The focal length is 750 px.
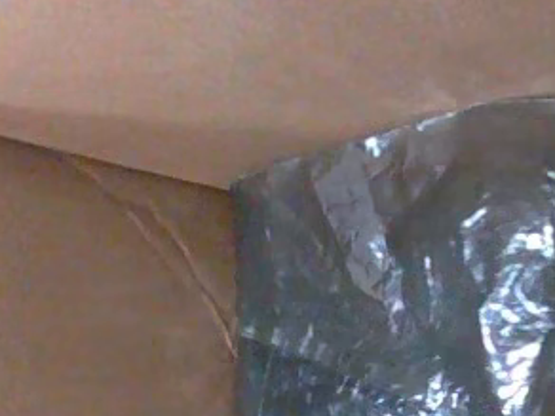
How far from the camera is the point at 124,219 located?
0.260m

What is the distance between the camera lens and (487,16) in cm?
14.5

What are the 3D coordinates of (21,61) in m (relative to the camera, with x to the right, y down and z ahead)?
(-0.059, -0.034, 0.185)

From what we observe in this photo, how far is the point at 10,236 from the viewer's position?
0.770ft

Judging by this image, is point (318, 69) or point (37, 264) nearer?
point (318, 69)

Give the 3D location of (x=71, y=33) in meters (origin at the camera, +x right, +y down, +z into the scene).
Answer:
(-0.044, -0.037, 0.170)

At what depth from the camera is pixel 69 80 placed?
0.636ft

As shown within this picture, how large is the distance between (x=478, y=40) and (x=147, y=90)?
0.281 ft

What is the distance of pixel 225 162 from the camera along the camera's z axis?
0.248 metres

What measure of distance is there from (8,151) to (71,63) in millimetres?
65

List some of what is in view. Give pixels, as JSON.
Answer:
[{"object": "bag", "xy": [424, 377]}]

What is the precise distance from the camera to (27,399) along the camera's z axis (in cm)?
23.1

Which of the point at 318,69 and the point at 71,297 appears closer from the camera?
the point at 318,69

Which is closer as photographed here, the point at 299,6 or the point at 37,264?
the point at 299,6

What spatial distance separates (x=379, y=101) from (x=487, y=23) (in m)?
0.047

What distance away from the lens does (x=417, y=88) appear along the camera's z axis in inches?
7.14

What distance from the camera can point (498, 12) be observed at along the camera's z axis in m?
0.143

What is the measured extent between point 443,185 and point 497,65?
40 millimetres
